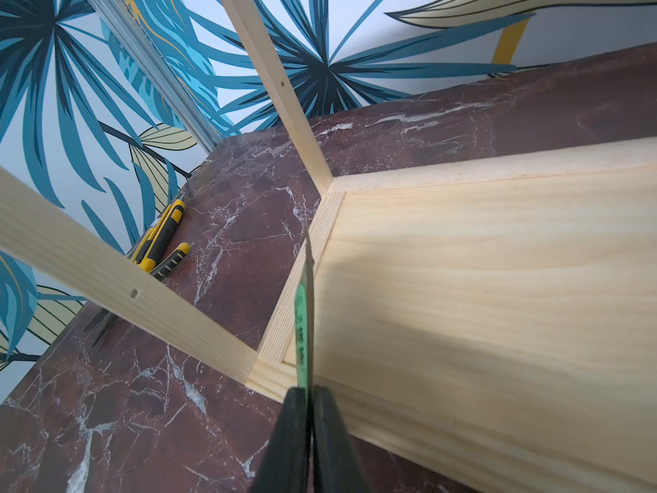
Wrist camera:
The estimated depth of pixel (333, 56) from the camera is 37 cm.
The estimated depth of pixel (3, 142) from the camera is 33 cm.
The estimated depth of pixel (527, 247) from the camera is 16 cm.
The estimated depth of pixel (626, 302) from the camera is 13 cm.
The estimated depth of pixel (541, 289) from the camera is 15 cm.
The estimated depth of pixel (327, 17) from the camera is 34 cm.
